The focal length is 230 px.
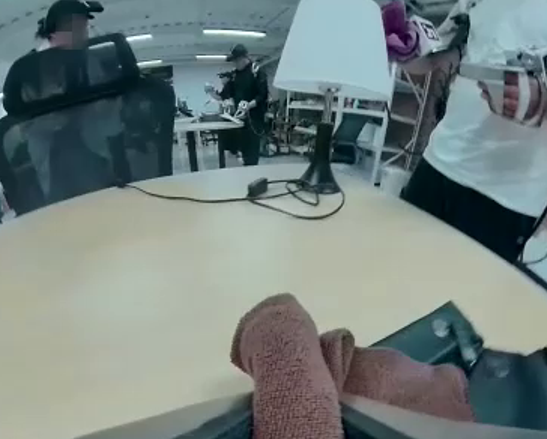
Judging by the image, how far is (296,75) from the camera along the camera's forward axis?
36.6 centimetres

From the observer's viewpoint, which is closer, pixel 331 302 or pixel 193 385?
pixel 193 385

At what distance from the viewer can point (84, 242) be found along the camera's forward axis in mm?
298

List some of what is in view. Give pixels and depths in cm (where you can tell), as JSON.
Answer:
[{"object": "backpack", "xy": [516, 373]}, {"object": "cloth", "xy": [298, 397], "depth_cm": 6.4}]

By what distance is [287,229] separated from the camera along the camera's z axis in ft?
1.066

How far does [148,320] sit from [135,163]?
1.894ft

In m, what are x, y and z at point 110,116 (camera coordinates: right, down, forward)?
(-0.432, -0.298, 0.553)

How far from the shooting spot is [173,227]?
32.7cm

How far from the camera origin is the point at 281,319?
0.310 feet

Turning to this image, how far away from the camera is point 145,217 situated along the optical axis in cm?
36.6

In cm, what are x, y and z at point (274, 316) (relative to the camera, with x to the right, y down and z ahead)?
(0.0, 4.4, 9.7)

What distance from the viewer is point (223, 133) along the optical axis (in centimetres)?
288.4

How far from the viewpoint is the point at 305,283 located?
219 millimetres

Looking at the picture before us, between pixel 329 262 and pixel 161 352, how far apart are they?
0.194 m

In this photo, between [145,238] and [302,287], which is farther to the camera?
[145,238]

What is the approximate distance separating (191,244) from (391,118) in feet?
10.606

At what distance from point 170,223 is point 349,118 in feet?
10.634

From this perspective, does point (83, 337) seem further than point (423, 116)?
No
